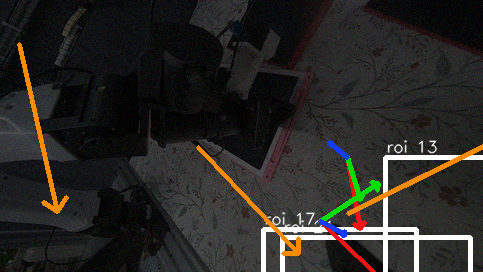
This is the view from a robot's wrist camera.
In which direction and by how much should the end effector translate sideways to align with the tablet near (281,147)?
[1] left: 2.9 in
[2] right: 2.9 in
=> 2
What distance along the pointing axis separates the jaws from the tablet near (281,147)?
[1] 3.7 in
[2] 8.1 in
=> 2
